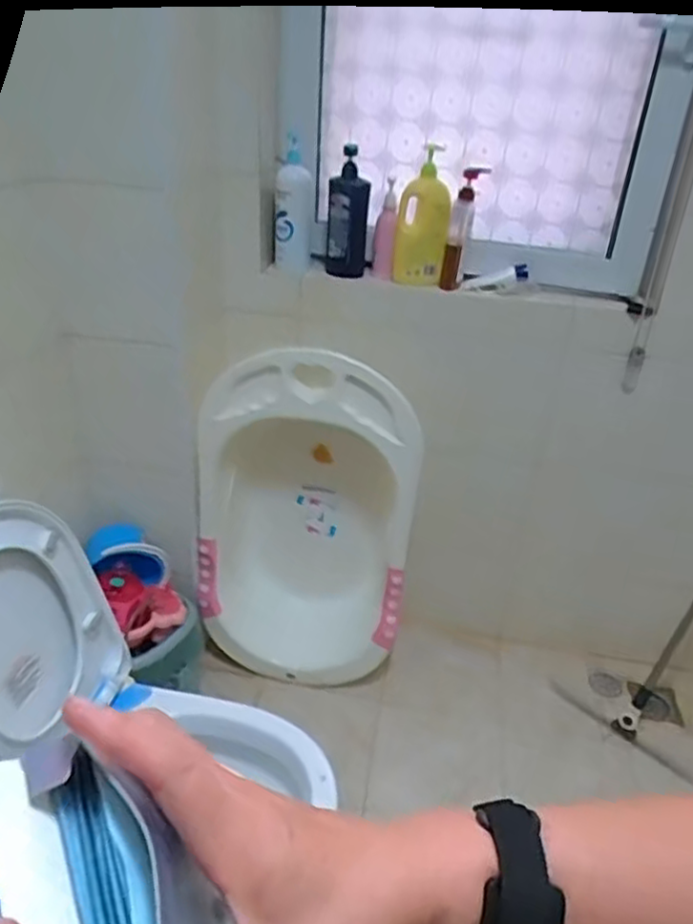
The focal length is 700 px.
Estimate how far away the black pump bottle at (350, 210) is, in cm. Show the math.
Endpoints: (351, 143), (345, 278)
True span ≈ 30.0 cm
Span in pixels = √((351 - 345)² + (278 - 143)²) = 135 px
Depth = focal length · true span / span in pixels = 700 · 30.0 / 135 = 155.6 cm
